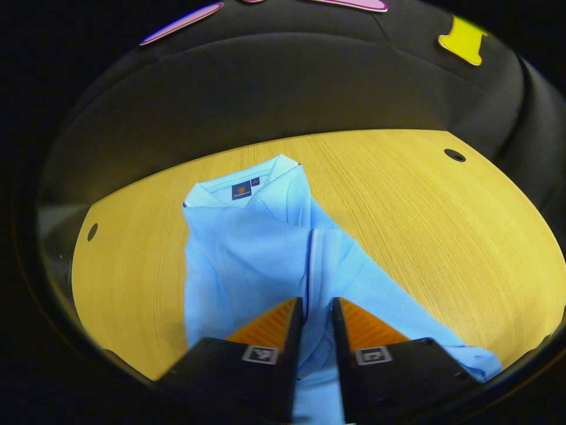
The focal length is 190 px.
**Question:** Of the light blue shirt at (249, 254) and pixel (314, 100), which one is farther from the camera?
**Answer:** pixel (314, 100)

**Question:** the depth at pixel (266, 244)? (in cm)
**Answer:** 17.4

**Question:** Which object has the greater depth, the wooden table at (444, 236) or pixel (457, 140)?
**Answer:** pixel (457, 140)

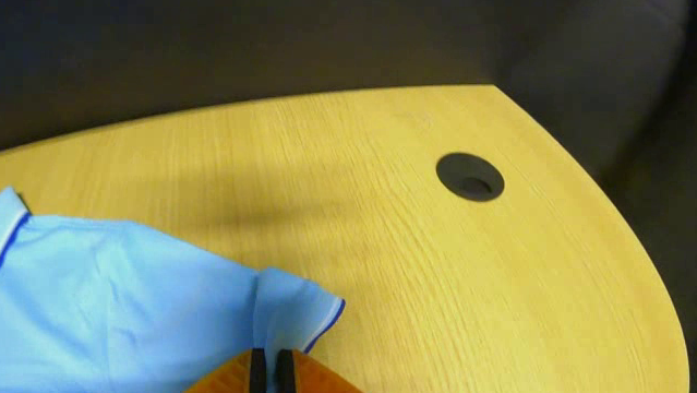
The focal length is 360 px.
**Question:** Of pixel (164, 308) and the wooden table at (496, 288), which one is farther from the camera?
**Answer:** wooden table at (496, 288)

**Question:** the depth at the worktop at (443, 311)? (in cm)
**Answer:** 17.7

**Question:** Which object has the greater depth, the blue shirt at (60, 311) or pixel (348, 23)?
**Answer:** pixel (348, 23)

